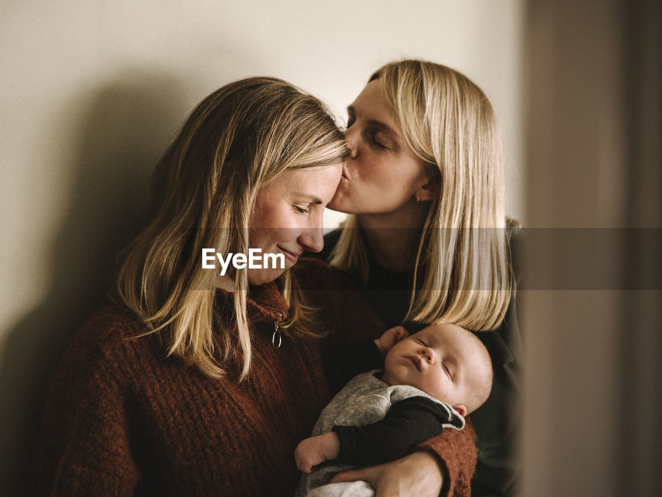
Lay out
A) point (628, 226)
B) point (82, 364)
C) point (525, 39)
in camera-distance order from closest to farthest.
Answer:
1. point (82, 364)
2. point (628, 226)
3. point (525, 39)

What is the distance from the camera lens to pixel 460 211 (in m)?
1.11

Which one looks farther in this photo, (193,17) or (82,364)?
(193,17)

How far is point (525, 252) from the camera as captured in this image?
120 centimetres

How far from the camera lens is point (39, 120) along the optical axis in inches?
30.3

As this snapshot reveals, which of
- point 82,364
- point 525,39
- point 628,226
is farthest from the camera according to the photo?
point 525,39

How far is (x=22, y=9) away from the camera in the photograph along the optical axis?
0.74m

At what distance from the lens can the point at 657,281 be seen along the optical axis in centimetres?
93

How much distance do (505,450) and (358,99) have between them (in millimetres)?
855

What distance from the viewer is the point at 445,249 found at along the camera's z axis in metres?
1.11

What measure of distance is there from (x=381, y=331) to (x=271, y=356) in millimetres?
285

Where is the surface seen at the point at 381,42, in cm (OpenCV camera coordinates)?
(14, -57, 142)

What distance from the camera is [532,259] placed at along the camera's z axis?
1.18m

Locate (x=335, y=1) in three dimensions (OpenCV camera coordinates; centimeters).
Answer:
(1, -62, 129)

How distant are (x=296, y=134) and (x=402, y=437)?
515mm

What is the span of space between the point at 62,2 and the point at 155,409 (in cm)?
66

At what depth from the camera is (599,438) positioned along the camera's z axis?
0.98 meters

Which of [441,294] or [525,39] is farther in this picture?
[525,39]

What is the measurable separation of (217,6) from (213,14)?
0.06ft

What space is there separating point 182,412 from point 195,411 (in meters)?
0.02

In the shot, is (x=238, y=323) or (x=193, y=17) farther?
(x=193, y=17)

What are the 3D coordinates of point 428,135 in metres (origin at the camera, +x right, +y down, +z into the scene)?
(0.20, -0.23, 1.06)

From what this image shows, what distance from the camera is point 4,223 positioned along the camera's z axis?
0.74m
